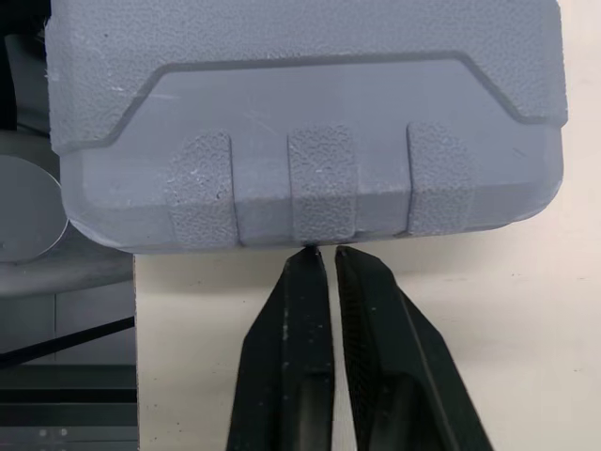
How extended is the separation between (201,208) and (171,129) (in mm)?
18

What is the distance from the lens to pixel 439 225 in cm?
8.3

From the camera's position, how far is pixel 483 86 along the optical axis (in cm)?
7.8

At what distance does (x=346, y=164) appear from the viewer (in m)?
0.08

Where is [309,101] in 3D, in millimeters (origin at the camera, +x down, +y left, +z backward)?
(-27, -1, -76)

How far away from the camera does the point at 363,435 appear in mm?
67

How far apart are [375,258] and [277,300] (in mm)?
25

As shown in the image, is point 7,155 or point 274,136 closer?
point 274,136

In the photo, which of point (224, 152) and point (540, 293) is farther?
point (540, 293)

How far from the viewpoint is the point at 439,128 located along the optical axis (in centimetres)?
7.7

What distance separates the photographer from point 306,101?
0.08 metres

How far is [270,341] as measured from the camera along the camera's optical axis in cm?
6.5

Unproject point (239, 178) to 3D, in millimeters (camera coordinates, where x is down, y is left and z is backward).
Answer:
(-10, 13, -76)

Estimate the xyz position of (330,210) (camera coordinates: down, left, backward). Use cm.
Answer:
(-0.4, -0.6, -7.7)

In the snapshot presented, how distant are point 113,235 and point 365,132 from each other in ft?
0.19

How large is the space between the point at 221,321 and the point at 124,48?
0.08m

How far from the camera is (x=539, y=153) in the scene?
0.08 m

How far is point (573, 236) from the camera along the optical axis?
122mm

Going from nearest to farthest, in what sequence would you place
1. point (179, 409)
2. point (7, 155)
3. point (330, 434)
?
point (330, 434) < point (179, 409) < point (7, 155)

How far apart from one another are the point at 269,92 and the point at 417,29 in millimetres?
34

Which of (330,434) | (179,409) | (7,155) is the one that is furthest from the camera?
(7,155)

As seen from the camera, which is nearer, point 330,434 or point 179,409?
point 330,434

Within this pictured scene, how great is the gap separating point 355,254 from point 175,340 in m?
0.07
